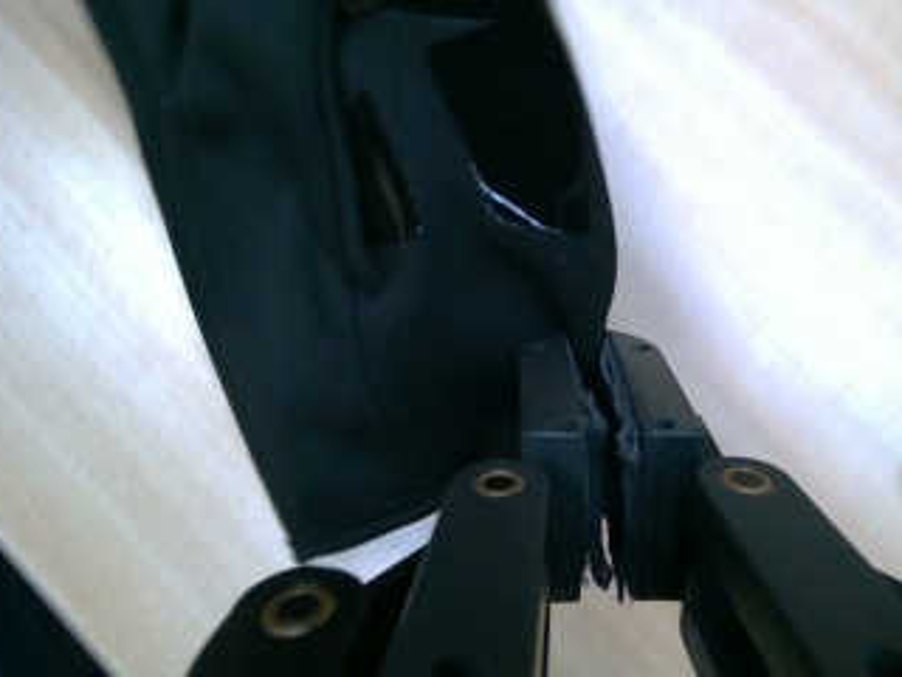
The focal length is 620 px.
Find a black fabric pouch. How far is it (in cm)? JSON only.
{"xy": [365, 133], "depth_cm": 12.0}
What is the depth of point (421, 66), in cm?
12.4
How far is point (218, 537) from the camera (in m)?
0.142
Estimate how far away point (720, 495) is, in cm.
6.7
